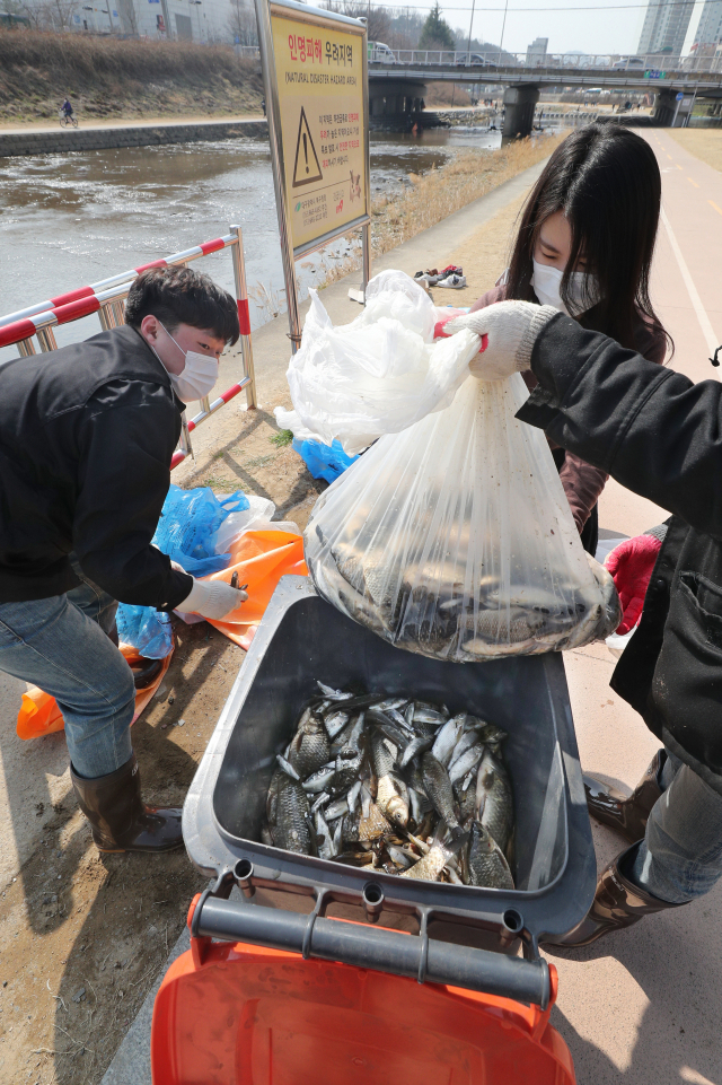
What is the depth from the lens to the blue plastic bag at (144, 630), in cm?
249.0
